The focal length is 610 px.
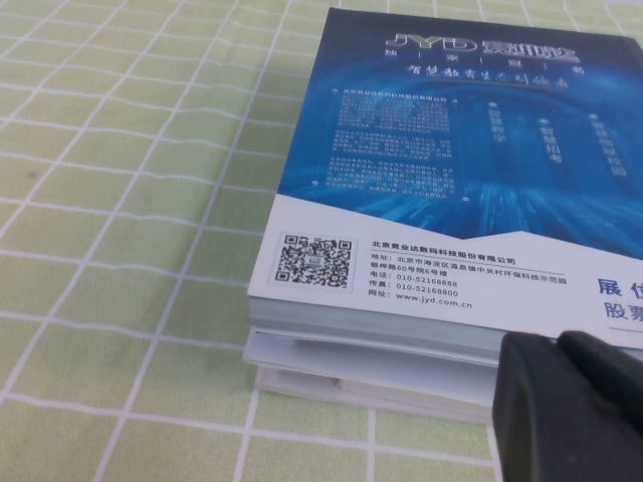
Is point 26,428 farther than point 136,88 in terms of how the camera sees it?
No

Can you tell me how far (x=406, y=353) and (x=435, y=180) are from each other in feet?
0.283

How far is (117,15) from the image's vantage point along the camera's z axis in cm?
53.0

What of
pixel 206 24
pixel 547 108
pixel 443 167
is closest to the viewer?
pixel 443 167

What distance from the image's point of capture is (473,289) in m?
0.224

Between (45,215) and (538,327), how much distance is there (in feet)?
0.823

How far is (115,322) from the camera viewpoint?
273 mm

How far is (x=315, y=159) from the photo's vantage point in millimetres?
283

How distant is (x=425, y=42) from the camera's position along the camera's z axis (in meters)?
0.388

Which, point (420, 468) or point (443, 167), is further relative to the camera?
point (443, 167)

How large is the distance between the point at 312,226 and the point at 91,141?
0.202m

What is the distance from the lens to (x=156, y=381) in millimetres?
251

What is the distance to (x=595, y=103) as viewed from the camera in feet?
1.106

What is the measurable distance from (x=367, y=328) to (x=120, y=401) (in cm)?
10.4

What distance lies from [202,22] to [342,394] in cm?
39.9

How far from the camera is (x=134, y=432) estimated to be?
233 mm

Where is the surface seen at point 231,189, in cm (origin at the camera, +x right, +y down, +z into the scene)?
(-4.9, -3.5, 35.4)

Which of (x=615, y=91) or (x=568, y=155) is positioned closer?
(x=568, y=155)

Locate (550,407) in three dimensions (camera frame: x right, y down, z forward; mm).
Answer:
(32, 21, 83)

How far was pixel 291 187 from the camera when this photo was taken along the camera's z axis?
10.45 inches

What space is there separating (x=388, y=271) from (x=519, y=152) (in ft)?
0.368

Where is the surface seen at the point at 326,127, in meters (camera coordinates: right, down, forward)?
(0.005, -0.061, 0.306)

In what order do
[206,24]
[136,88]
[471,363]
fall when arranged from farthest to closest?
[206,24]
[136,88]
[471,363]
